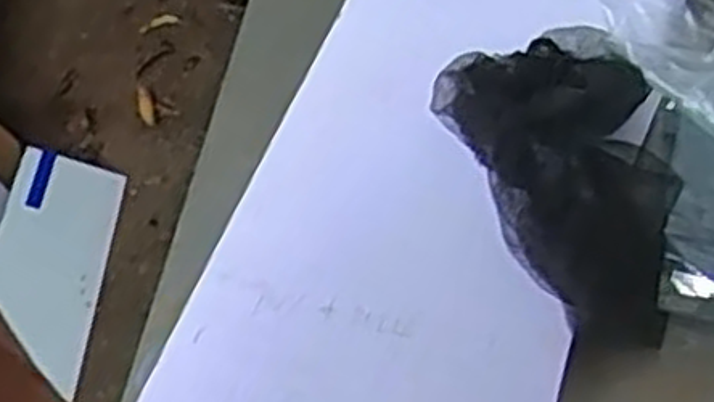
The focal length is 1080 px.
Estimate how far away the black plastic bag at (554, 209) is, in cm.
62.4
